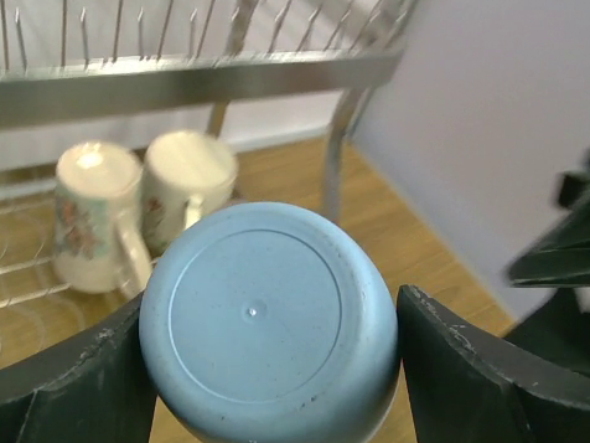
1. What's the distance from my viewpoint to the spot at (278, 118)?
0.887 m
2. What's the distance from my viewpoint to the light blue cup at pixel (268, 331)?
0.108 m
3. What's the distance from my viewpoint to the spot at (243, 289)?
0.112 m
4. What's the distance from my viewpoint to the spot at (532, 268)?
0.281 m
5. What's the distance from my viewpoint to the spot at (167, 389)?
0.105 m
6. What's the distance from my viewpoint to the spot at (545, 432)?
0.063 m
